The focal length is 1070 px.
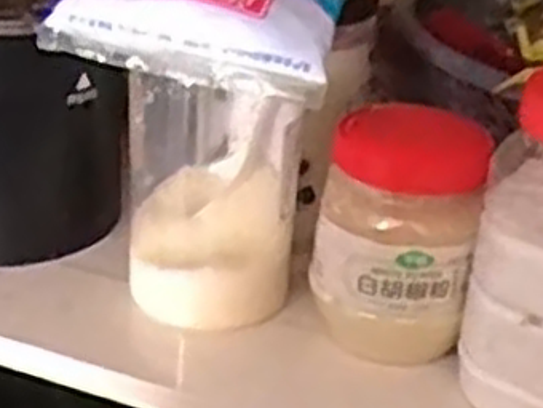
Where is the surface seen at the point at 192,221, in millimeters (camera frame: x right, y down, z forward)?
(-41, 9, 553)

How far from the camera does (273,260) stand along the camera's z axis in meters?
0.535

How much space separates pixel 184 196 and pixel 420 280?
0.139 meters

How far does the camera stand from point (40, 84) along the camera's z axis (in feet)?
1.789

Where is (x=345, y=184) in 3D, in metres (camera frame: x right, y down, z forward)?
(0.035, -0.009, 0.505)

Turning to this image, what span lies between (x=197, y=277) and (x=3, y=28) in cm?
15.7

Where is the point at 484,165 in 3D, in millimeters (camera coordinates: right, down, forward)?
(94, -17, 477)

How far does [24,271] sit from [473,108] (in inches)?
10.89

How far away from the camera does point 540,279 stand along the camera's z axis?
0.442 m

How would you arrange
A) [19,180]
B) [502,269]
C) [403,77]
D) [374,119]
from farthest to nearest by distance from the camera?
[403,77]
[19,180]
[374,119]
[502,269]

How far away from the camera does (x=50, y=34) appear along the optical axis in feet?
1.439

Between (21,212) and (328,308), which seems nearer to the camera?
(328,308)

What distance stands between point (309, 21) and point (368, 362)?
17.3cm

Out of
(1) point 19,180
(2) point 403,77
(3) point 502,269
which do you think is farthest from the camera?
(2) point 403,77

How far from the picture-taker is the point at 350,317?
51.7 centimetres

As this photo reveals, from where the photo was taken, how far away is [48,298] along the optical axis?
0.547 m

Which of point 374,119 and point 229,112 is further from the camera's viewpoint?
point 229,112

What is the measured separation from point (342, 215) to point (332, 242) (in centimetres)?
1.4

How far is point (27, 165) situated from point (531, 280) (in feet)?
0.891

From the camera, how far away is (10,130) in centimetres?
55.6

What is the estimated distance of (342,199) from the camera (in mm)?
506

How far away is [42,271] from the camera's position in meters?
0.576

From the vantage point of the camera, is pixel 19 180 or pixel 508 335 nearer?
pixel 508 335
